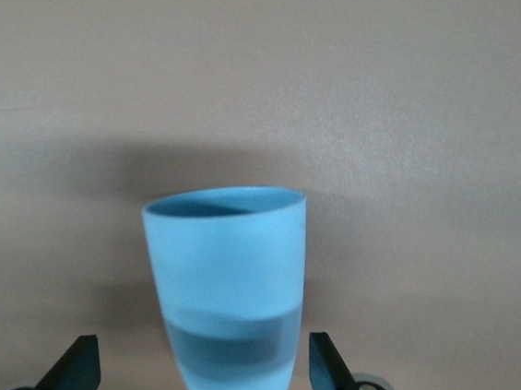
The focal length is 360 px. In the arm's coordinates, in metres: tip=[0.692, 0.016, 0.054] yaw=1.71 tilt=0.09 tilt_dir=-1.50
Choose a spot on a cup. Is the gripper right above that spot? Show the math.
Cup: pixel (228, 292)
Spot straight below the gripper: (204, 339)
Error right in the image ≈ 0.013 m
Error up in the image ≈ 0.025 m
Image right, in the arm's axes = (cos(yaw), sin(yaw)) = (cos(1.71), sin(1.71)) = (-0.139, 0.990)
Image up, in the arm's axes = (-sin(yaw), cos(yaw)) = (-0.990, -0.139)
Move = error right × image right + error up × image up = 0.013 × (-0.139, 0.990) + 0.025 × (-0.990, -0.139) = (-0.027, 0.009) m
New position = tip + move = (0.692, 0.016) + (-0.027, 0.009) = (0.665, 0.025) m
Distance to move = √((-0.027)² + 0.009²) = 0.028 m
Lined up (within 0.02 m)? 0.028 ≥ 0.02, so no
